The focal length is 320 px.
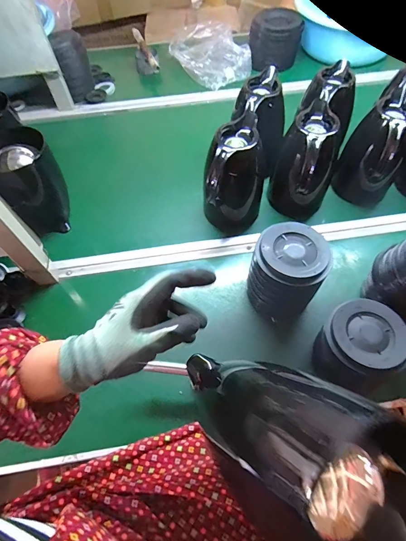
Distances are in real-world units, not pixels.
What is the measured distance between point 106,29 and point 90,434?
1.822m

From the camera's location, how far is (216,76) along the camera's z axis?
97.1 cm

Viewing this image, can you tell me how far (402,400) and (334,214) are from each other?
0.444 metres

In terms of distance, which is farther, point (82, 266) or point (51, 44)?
point (51, 44)

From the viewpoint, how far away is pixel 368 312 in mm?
498

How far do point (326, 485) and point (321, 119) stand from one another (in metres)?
0.603

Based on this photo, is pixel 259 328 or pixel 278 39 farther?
pixel 278 39

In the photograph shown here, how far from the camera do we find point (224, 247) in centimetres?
67.6

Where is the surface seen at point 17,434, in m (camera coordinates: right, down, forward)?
(-0.177, 0.157, 0.304)

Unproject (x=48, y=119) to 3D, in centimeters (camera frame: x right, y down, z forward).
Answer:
(-43.0, -41.9, 88.3)

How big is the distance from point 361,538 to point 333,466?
0.046 meters

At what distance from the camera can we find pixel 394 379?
0.542 m

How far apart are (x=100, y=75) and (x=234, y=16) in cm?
93.1

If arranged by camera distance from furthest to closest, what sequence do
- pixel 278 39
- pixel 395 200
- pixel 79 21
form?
pixel 79 21
pixel 278 39
pixel 395 200

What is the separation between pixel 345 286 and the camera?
0.633 m

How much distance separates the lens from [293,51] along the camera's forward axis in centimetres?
99.9

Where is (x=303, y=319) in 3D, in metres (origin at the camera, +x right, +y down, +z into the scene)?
(0.191, 0.093, 0.603)

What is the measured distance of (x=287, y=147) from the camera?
62.8 cm

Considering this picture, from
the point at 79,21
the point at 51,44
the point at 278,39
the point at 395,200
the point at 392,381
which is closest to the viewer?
the point at 392,381

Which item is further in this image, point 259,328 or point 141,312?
point 259,328

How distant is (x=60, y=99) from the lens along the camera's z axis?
921 mm

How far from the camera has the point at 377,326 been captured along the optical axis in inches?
19.15

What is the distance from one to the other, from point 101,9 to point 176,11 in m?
0.390
